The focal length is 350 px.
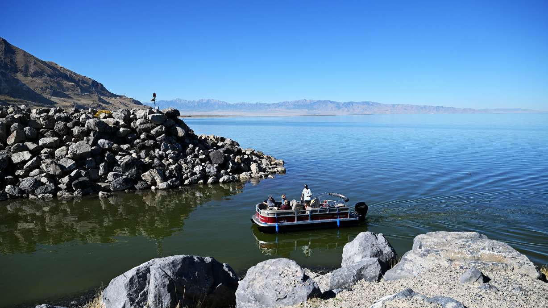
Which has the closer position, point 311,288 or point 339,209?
point 311,288

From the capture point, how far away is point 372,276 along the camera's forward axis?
1247 centimetres

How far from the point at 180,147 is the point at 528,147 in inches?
2344

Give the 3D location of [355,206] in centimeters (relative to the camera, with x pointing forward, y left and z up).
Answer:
(2248, -529, -336)

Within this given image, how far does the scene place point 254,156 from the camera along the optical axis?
43.3 metres

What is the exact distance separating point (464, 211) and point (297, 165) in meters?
22.6

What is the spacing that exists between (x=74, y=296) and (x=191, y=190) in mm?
18264

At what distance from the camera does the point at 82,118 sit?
34719 millimetres

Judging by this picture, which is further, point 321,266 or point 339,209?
point 339,209

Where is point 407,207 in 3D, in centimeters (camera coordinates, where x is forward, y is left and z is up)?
(2509, -964, -384)

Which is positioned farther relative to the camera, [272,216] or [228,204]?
[228,204]

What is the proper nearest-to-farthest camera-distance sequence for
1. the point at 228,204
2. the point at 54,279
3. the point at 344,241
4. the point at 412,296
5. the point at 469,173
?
the point at 412,296 < the point at 54,279 < the point at 344,241 < the point at 228,204 < the point at 469,173

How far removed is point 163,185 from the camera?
105 feet

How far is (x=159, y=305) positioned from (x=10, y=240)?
15.4 m

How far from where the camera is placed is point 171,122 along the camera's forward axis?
124ft

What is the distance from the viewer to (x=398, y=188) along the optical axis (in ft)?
100

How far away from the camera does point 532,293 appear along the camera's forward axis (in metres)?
9.90

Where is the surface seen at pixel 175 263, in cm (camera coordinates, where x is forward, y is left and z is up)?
(1152, 326, -362)

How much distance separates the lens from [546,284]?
10875 mm

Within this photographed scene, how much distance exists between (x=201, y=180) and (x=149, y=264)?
22.8 meters

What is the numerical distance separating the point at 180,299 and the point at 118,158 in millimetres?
24936

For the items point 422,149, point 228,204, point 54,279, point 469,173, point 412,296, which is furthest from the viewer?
point 422,149

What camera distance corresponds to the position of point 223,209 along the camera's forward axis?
2628 centimetres
